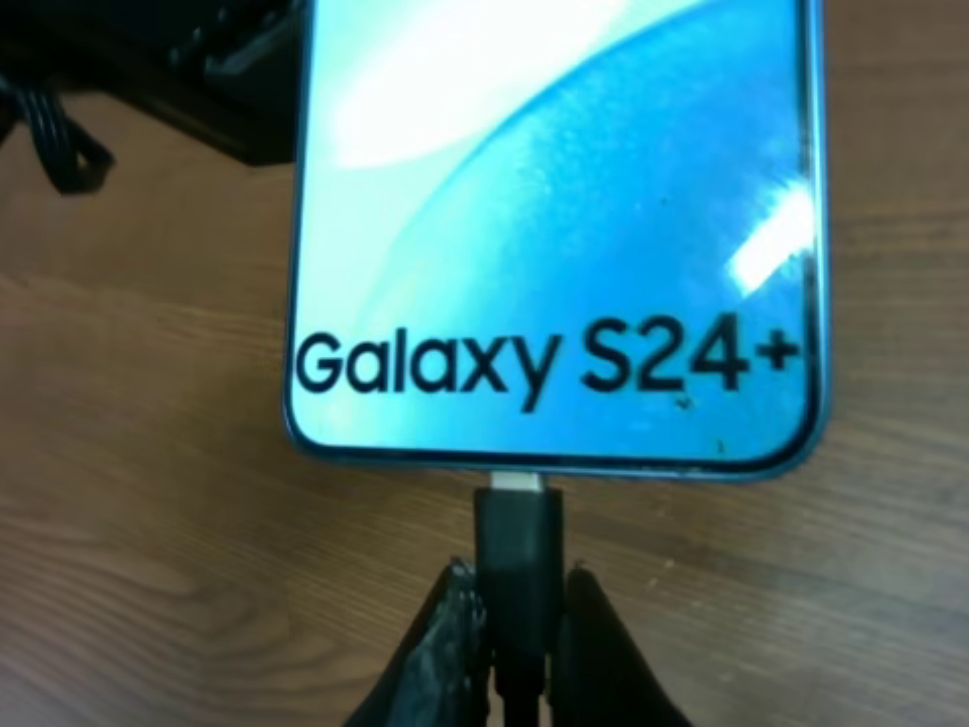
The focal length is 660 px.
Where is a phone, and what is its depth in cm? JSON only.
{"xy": [560, 265], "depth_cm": 7.7}
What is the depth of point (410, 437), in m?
0.080
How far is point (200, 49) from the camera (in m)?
0.118
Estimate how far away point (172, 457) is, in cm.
41.0
